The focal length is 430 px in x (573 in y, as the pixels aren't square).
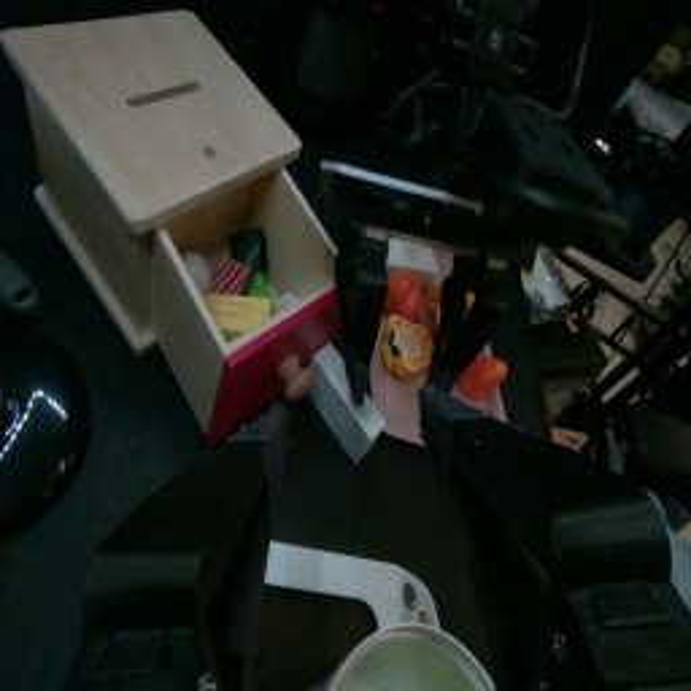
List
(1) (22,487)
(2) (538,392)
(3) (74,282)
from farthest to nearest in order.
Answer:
(2) (538,392)
(3) (74,282)
(1) (22,487)

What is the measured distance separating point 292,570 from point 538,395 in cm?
33.2

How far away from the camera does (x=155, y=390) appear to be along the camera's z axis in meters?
0.311

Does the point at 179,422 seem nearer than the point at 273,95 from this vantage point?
Yes

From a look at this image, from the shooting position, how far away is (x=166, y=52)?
32.2 cm

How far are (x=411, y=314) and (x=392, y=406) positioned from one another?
81 mm

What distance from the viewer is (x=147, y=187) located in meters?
0.260

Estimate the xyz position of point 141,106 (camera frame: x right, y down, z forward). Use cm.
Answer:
(-14.2, -12.6, 29.0)

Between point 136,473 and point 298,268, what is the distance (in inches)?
6.32

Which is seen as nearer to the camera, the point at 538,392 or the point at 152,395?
the point at 152,395

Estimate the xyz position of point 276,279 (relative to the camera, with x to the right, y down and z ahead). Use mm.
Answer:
(-59, -44, 359)

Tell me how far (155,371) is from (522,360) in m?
0.395

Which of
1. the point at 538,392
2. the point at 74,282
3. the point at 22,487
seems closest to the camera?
the point at 22,487

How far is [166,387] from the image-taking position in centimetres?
31.5

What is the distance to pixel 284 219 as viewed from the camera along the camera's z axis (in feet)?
1.090

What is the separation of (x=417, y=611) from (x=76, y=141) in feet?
1.037

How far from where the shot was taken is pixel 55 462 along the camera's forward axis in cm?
25.7

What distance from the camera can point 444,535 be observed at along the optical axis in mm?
347

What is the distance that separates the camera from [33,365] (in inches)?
10.76

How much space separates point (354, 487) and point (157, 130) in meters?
0.241

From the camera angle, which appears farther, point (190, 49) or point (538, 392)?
point (538, 392)

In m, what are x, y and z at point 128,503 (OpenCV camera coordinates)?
(-0.141, 0.075, 0.272)

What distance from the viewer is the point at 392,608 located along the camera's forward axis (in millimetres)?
281
